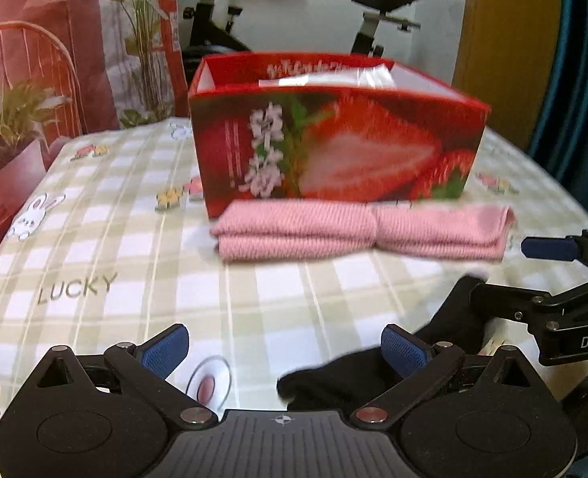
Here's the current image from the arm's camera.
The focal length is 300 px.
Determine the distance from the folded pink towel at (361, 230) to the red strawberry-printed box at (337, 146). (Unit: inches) 3.1
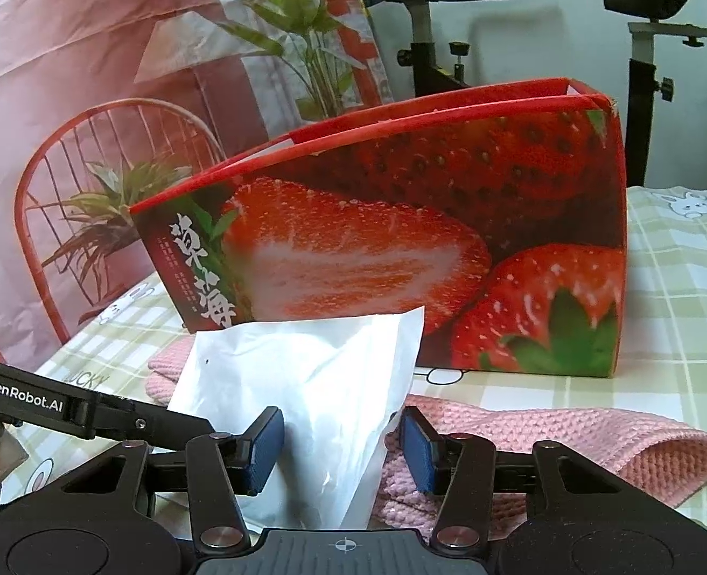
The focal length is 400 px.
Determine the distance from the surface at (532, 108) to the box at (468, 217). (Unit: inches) 2.1
